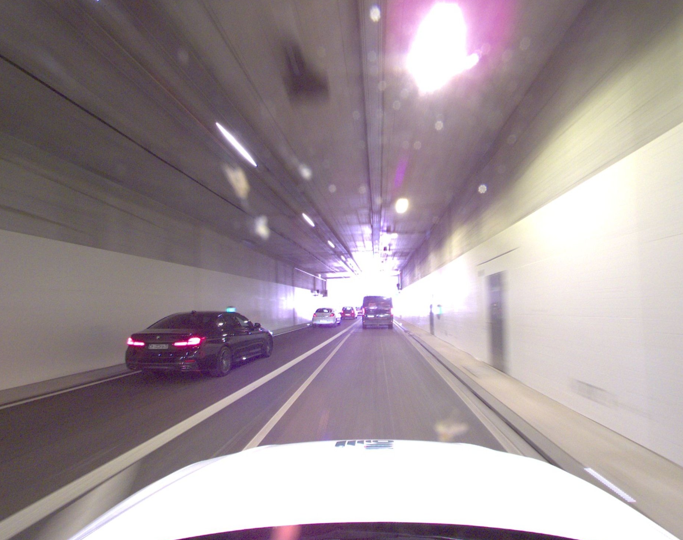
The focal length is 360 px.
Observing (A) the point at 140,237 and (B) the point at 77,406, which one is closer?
(B) the point at 77,406

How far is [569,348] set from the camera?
4.86 metres

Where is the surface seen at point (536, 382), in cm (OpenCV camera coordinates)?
(337, 191, 587)

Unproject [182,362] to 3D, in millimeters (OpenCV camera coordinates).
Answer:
(-2951, 1725, 6737)

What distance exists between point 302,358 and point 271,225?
22.6ft

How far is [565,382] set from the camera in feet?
16.2

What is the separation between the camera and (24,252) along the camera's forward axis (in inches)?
302

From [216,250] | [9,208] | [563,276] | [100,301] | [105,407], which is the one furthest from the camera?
[216,250]

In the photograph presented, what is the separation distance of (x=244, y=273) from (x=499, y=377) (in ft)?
47.2

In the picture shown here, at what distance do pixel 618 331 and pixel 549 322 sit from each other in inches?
64.3

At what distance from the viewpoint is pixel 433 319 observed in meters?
17.2

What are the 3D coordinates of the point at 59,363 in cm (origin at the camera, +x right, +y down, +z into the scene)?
(-621, 207, 811)

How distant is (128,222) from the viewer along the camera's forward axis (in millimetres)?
10694

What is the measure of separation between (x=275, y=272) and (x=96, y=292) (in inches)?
571

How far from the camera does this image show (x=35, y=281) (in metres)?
7.81

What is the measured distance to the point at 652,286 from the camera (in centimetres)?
339

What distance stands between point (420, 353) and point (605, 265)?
7.74 m

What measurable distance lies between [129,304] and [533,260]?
406 inches

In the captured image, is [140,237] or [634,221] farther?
[140,237]

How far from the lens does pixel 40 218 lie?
811 centimetres

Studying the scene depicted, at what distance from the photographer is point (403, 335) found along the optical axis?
17.7 meters

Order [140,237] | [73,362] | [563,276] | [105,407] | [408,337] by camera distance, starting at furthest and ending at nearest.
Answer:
[408,337]
[140,237]
[73,362]
[105,407]
[563,276]

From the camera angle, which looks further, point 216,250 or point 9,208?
point 216,250
